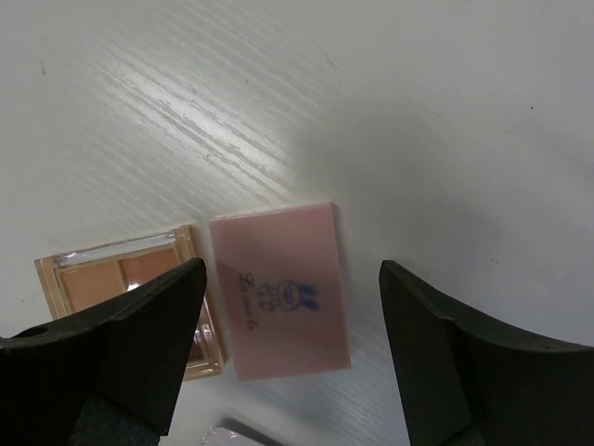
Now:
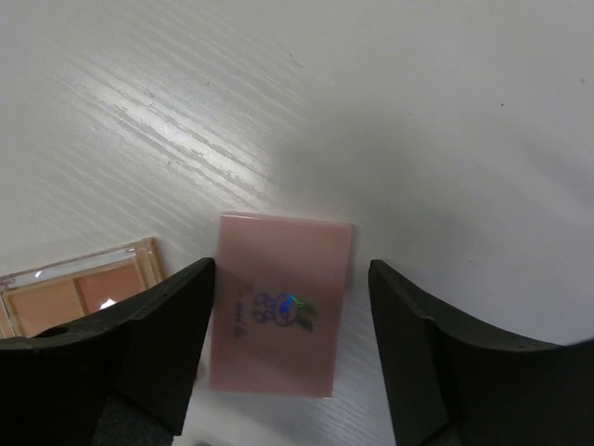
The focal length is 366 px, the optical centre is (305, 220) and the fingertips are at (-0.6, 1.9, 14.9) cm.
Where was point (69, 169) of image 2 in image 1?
[116, 158]
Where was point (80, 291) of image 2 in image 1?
[123, 271]
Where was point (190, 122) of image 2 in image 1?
[229, 117]
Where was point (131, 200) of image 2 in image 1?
[171, 189]
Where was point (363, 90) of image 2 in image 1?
[391, 90]
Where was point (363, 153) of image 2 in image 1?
[386, 150]
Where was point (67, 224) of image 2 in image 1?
[113, 210]
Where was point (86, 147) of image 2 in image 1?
[133, 138]
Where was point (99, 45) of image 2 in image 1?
[148, 43]
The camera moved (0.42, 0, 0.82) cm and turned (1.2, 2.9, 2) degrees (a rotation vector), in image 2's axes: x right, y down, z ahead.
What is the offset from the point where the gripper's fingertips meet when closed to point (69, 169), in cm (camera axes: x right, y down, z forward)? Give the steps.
In image 1: (116, 158)
Lens distortion: small
With the camera's turn undone = (116, 158) rotated by (-1.2, -2.9, -2) degrees = (91, 171)
Parallax in x = 91 - 69 = 22 px
Pixels from centre = 91 - 305 = -214 px
Depth = (focal length * move right - pixels from centre * move ahead) / parallax = (366 * 0.42 - (-214) * 0.82) / 22 = (153.72 - (-175.48)) / 22 = 329.2 / 22 = 15.0 cm
Right of the camera = (x - centre x) * depth / focal length = (69 - 305) * 15.0 / 366 = -9.7 cm
Down from the camera = (y - centre y) * depth / focal length = (169 - 220) * 15.0 / 366 = -2.1 cm
From the fingertips = (right, down, depth) - fingertips = (-9.7, -2.1, 15.0) - (-0.6, 1.9, 14.9) = (-9.1, -4.0, 0.1) cm
If I closed now, would that point be between the fingertips? no
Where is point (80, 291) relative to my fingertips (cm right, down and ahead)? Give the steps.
In image 1: (123, 271)
Lens distortion: small
With the camera's turn undone = (123, 271) rotated by (-1.2, -2.9, -2) degrees = (101, 287)
Parallax in x = 101 - 80 = 21 px
Pixels from centre = 101 - 305 = -204 px
Depth = (focal length * move right - pixels from centre * move ahead) / parallax = (366 * 0.42 - (-204) * 0.82) / 21 = (153.72 - (-167.28)) / 21 = 321 / 21 = 15.3 cm
Right of the camera = (x - centre x) * depth / focal length = (80 - 305) * 15.3 / 366 = -9.4 cm
Down from the camera = (y - centre y) * depth / focal length = (291 - 220) * 15.3 / 366 = 3.0 cm
From the fingertips = (right, down, depth) - fingertips = (-9.4, 3.0, 15.3) - (-0.6, 1.9, 14.9) = (-8.8, 1.1, 0.4) cm
If I closed now, would that point be between the fingertips? no
